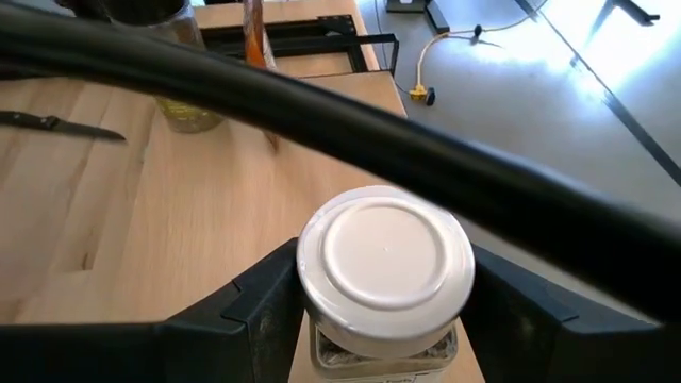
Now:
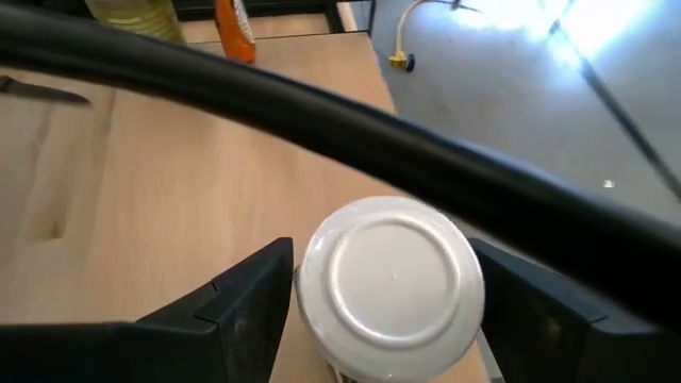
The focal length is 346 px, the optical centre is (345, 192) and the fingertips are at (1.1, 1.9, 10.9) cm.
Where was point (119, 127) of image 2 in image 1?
[150, 159]
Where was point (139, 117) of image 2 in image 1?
[171, 150]
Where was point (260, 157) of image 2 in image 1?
[285, 183]
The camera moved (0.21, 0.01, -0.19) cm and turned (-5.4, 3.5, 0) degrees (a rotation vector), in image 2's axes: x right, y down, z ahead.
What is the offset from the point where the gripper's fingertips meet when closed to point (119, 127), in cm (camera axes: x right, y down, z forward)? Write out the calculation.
In image 1: (150, 159)
Lens distortion: small
With the camera's turn undone = (150, 159) rotated by (5.4, -3.5, 0) degrees = (118, 124)
Shift in y = 124 − 127 = -3 px, too small to triangulate
Depth by eye ≈ 22.9 cm
Right of the camera ≈ -15.2 cm
Down from the camera ≈ -4.4 cm
From the fingertips = (right, down, depth) − fingertips = (-15.2, -4.4, 22.9) − (1.1, 1.9, 10.9) = (-16.3, -6.3, 12.0) cm
Between the fingers? no
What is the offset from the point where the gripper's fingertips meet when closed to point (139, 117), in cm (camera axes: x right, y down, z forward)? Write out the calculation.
In image 1: (171, 150)
Lens distortion: small
With the camera's turn undone = (171, 150) rotated by (5.4, -3.5, 0) degrees = (140, 114)
Shift in y = 114 − 117 = -3 px, too small to triangulate
Depth by eye ≈ 23.4 cm
Right of the camera ≈ -14.1 cm
Down from the camera ≈ -5.1 cm
From the fingertips = (right, down, depth) − fingertips = (-14.1, -5.1, 23.4) − (1.1, 1.9, 10.9) = (-15.2, -7.0, 12.5) cm
Between the fingers? no
